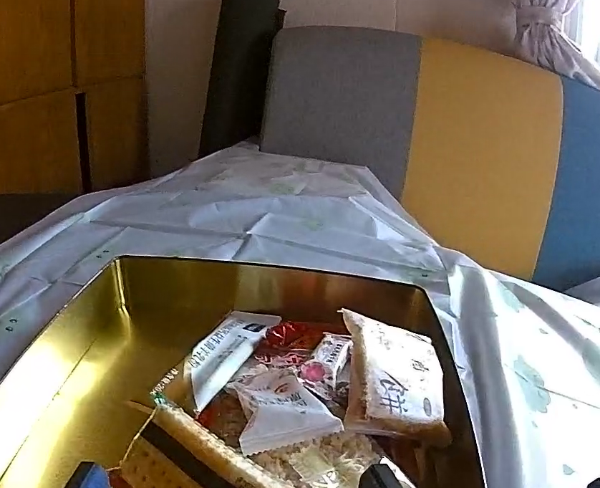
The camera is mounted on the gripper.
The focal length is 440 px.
(1) From where the camera stands, is pixel (554, 335) or pixel (336, 287) closer?
Solution: pixel (336, 287)
(2) From where the camera stands, is pixel (207, 4) or pixel (225, 269) closer?
Solution: pixel (225, 269)
(3) From where the camera stands, is pixel (133, 77) or pixel (343, 253) closer?
Solution: pixel (343, 253)
(4) Tell me if pixel (68, 122) is nearer to the camera than 600 millimeters. Yes or no?
Solution: no
(5) distance from pixel (554, 335) to pixel (225, 269)?
Solution: 358 millimeters
